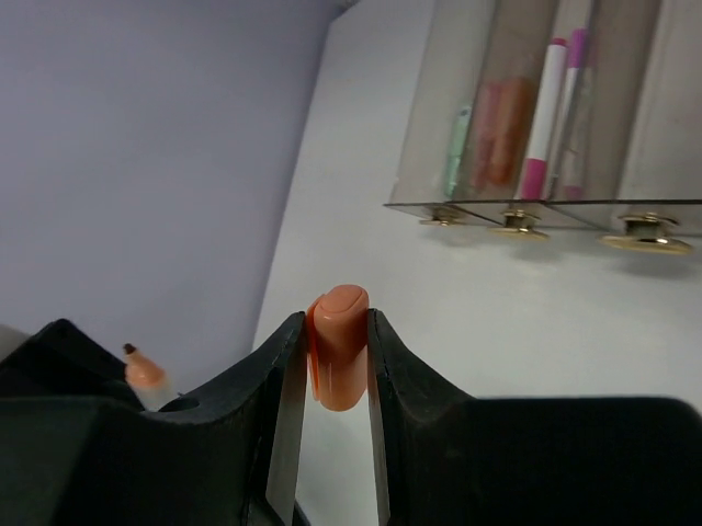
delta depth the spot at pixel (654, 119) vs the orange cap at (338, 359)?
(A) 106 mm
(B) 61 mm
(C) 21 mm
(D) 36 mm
A

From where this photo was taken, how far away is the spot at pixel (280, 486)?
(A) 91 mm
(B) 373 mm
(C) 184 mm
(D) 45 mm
A

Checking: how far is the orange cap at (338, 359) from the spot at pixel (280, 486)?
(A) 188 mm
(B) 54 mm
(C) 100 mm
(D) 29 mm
B

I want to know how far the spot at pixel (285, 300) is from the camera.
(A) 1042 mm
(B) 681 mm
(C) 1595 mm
B

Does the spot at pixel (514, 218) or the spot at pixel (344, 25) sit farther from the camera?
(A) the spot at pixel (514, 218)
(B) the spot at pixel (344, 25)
B

